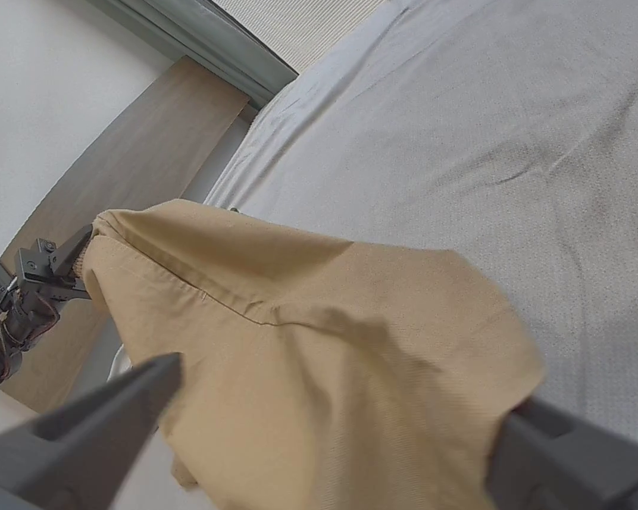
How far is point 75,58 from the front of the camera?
90.9 centimetres

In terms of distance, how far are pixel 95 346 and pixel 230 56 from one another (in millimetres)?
1228

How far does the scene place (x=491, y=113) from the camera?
0.227 meters

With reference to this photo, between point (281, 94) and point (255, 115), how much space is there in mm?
243

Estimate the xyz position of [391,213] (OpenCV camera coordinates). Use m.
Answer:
(0.066, -0.036, 0.276)

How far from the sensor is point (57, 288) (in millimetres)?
288

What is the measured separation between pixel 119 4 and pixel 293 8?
823 millimetres

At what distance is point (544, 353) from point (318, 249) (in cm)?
16.5

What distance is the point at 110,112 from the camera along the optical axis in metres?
1.000

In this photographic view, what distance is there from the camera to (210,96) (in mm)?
1220

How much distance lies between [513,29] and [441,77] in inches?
3.92

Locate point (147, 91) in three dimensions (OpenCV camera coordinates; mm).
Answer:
(-717, -656, 1050)

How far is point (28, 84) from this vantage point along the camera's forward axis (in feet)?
2.564

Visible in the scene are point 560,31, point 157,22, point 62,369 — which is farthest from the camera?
point 157,22

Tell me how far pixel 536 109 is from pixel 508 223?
0.328 ft

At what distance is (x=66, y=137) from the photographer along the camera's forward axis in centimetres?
87.8

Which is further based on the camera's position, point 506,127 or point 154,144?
point 154,144

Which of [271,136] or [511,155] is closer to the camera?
[511,155]

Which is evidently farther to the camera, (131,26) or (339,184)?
(131,26)

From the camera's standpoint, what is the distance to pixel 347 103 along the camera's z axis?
1.663 feet

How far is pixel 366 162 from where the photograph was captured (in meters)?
0.355

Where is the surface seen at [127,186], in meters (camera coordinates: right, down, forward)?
(-0.677, -0.222, 0.952)

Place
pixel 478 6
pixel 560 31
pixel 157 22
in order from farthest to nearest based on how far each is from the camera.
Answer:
pixel 157 22, pixel 478 6, pixel 560 31
